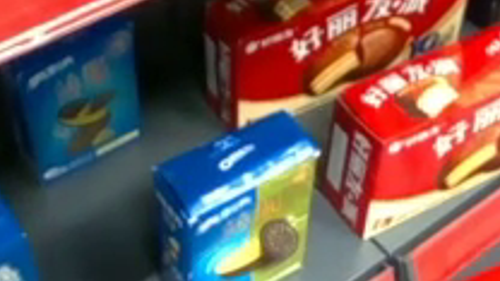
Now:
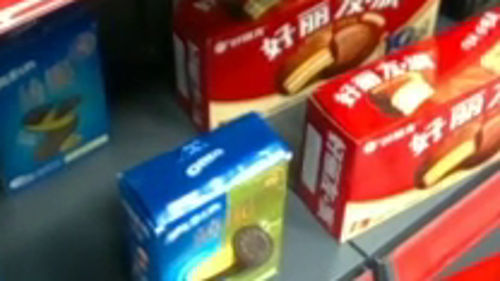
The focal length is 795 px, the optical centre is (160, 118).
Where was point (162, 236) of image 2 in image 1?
[194, 227]
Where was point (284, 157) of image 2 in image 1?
[312, 155]
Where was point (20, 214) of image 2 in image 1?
[53, 204]
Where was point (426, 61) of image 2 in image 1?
[451, 65]
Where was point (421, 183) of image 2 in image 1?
[444, 184]
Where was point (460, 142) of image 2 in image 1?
[482, 145]
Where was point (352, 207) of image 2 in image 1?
[375, 206]
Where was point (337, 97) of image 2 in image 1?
[364, 98]
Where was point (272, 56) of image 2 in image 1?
[300, 57]
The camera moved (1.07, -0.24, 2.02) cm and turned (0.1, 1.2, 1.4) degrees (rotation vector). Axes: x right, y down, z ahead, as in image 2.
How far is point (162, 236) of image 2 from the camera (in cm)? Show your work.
Same point in image 1: (194, 227)
Lens distortion: small
Without the rotation = (194, 227) rotated by (-0.1, -1.2, -1.4) degrees = (180, 228)
Shift in x = 180 - 162 = 18 px
Pixels from centre = 180 - 160 = 20 px
Depth = (focal length * move right - pixels from centre * move ahead) / shift = (795 * 1.07 - 20 * 2.02) / 18 = (850.65 - 40.4) / 18 = 810.25 / 18 = 45.0 cm
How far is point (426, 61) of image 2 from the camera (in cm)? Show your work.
Same point in image 1: (451, 65)
Lens distortion: small
Without the rotation = (451, 65) rotated by (-0.1, -1.2, -1.4) degrees = (431, 60)
Shift in x = 431 - 426 = 5 px, too small to triangulate
Depth ≈ 53.8 cm
